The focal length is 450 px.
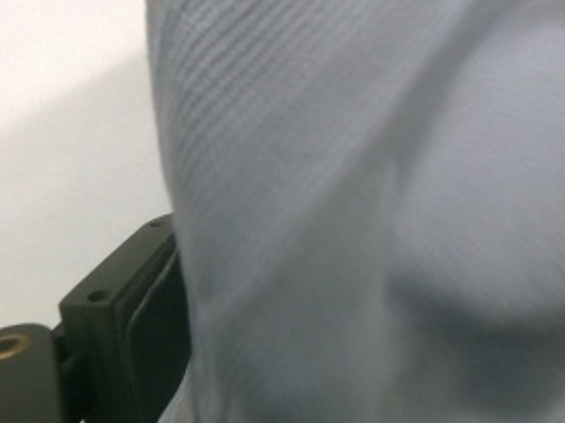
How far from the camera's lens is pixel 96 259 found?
0.600 ft

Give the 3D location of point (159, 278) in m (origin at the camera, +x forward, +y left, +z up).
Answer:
(0.077, 0.020, -0.011)

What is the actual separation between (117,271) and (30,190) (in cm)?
14.2

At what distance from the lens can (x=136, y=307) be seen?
7.2 cm

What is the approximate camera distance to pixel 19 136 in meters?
0.204

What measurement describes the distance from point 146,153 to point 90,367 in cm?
14.8

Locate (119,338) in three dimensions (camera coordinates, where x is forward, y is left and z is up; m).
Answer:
(0.068, 0.023, -0.018)

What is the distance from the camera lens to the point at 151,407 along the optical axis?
0.241 ft

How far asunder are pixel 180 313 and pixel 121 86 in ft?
0.554

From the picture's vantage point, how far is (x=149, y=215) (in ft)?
0.632

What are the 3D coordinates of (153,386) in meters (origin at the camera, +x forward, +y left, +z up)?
(0.074, 0.020, -0.028)

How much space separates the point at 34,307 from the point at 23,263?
0.060 feet

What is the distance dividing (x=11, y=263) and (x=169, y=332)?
0.131 meters

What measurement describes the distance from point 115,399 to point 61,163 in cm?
15.4

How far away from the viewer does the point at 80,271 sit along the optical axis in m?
0.180

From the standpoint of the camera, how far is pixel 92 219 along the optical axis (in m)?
0.190

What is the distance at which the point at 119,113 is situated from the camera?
8.40 inches

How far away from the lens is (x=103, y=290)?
0.230ft
